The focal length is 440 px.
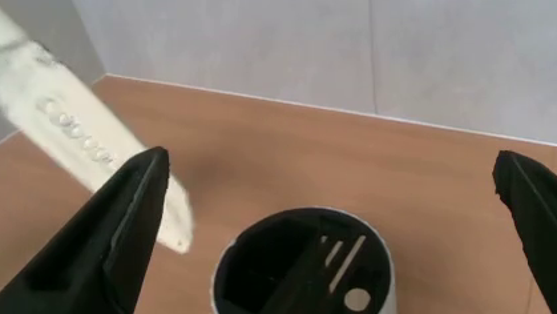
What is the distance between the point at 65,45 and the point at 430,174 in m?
0.938

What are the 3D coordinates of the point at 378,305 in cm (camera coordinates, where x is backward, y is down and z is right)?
(-30.8, 10.7, 7.2)

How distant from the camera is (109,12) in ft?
3.579

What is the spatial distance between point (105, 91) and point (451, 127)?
0.863 metres

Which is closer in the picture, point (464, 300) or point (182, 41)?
point (464, 300)

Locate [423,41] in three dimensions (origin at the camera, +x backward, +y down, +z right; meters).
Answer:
(-0.725, -0.193, 0.244)

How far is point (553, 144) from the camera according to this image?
712 mm

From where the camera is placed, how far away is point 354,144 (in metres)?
0.824

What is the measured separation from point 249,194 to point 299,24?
33.7 centimetres

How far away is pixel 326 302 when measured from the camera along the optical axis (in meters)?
0.317

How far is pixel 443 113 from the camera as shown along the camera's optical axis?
78.9cm

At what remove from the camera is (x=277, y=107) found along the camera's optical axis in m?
0.969

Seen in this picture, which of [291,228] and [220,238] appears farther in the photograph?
[220,238]

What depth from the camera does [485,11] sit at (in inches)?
25.34

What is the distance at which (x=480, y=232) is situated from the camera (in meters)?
0.598

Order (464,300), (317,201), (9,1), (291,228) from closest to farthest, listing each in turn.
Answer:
(291,228) < (464,300) < (317,201) < (9,1)

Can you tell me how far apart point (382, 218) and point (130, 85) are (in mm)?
812

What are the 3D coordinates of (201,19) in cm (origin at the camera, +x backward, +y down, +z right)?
(-95.6, -29.6, -16.5)

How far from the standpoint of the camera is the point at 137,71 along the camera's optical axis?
46.72 inches

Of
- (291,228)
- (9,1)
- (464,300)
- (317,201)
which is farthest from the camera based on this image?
(9,1)

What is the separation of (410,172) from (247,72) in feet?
1.439

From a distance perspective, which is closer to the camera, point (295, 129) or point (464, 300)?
point (464, 300)

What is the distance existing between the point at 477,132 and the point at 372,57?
23.4 cm
